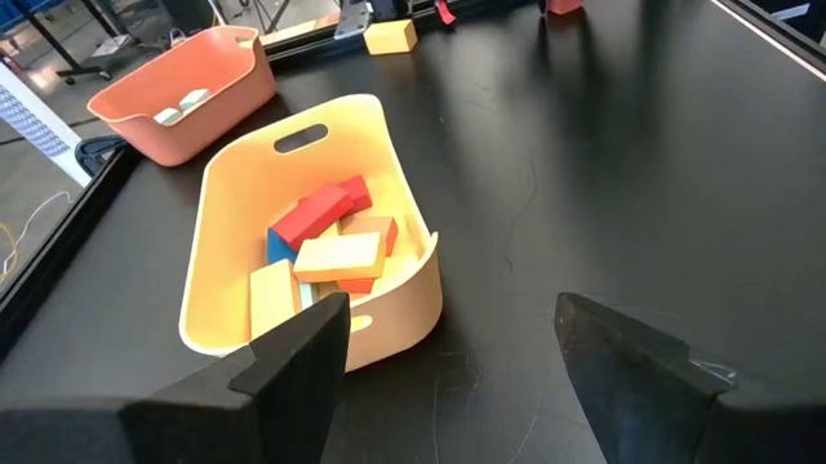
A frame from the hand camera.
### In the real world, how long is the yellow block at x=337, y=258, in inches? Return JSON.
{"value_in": 2.4}

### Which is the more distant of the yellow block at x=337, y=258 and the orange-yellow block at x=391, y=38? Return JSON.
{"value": "orange-yellow block"}

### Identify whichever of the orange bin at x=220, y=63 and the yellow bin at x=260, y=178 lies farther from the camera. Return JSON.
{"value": "orange bin"}

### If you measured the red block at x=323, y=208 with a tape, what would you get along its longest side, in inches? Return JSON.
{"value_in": 2.4}

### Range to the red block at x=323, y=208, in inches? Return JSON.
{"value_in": 13.0}

